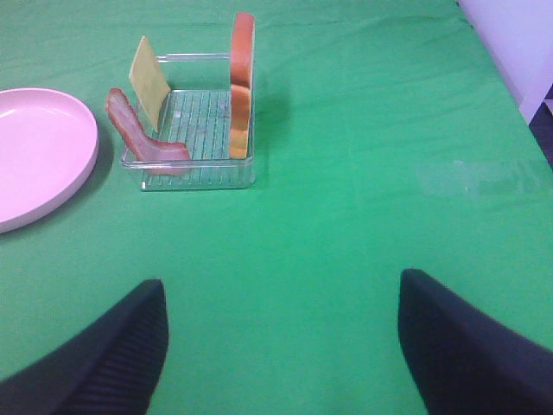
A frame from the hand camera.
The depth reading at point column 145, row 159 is 47 cm.
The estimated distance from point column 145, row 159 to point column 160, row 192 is 4 cm.
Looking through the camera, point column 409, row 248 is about 41 cm away.
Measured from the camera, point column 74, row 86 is 58 cm away.
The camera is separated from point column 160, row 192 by 46 cm.
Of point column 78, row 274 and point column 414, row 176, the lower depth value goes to point column 78, row 274.
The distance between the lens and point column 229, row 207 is 45 cm.
